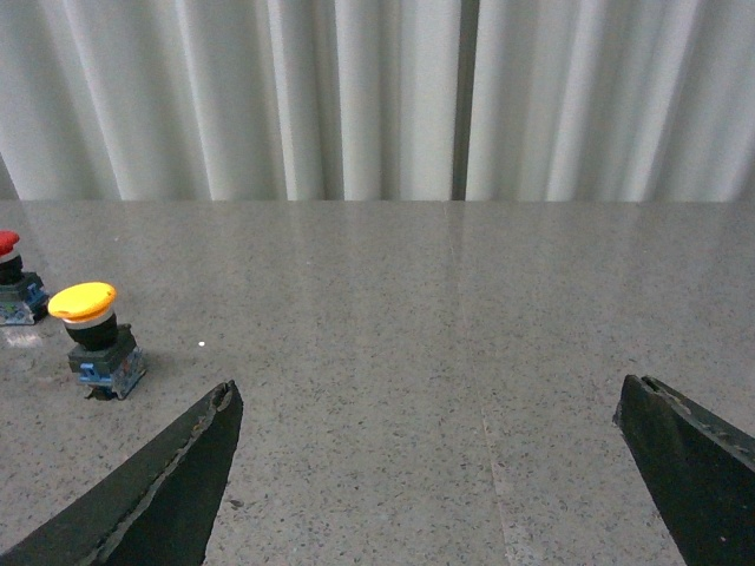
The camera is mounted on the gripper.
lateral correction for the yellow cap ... left
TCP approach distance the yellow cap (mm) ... 164
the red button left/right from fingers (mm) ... 309 to the left
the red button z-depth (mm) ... 378
